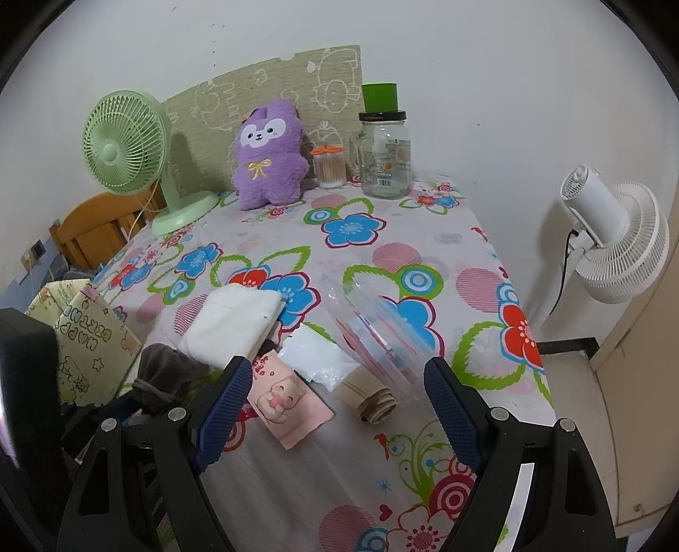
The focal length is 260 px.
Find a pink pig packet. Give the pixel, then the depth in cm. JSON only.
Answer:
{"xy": [287, 401], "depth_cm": 16.1}

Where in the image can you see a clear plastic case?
(382, 331)

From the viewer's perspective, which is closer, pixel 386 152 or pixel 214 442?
pixel 214 442

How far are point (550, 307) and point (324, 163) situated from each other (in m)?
0.603

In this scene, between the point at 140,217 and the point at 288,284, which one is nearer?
the point at 288,284

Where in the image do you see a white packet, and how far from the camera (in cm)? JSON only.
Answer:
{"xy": [318, 357], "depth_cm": 17.7}

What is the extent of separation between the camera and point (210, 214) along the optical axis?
0.467 metres

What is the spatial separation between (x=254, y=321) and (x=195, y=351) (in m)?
0.058

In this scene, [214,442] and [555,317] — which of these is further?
[555,317]

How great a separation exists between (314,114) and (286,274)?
36.6 centimetres

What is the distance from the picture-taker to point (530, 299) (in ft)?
2.143

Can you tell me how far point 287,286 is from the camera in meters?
0.263

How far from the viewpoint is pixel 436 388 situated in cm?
9.7

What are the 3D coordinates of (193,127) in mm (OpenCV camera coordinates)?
(-336, -382, 455)

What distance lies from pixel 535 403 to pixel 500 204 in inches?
20.00

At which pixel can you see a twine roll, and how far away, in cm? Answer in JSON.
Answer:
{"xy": [374, 404], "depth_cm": 14.4}

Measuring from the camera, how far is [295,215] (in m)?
0.389

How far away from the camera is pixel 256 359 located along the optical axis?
19.4cm

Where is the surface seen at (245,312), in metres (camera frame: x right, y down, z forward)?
(-0.079, 0.018, 0.215)

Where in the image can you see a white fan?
(611, 238)

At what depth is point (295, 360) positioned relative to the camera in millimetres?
179

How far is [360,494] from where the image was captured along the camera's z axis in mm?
118
